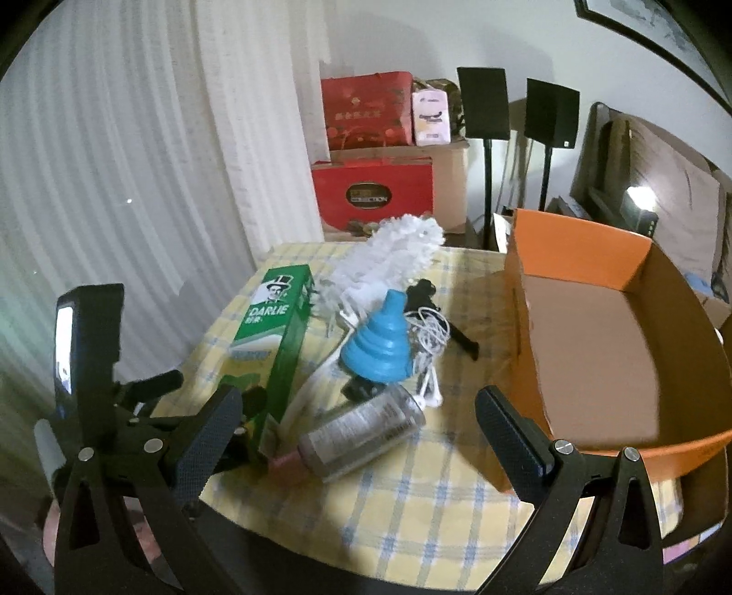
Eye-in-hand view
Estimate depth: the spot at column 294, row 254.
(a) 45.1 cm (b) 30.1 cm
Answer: (a)
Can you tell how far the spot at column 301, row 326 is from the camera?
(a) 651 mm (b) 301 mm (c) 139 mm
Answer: (b)
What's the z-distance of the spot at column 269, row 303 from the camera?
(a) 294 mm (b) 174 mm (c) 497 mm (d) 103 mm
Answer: (a)
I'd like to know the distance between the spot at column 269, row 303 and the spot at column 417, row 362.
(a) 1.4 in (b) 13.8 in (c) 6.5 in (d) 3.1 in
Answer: (c)
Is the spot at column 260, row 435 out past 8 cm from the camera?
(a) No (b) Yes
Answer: (b)
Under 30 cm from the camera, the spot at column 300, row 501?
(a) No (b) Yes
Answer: (b)
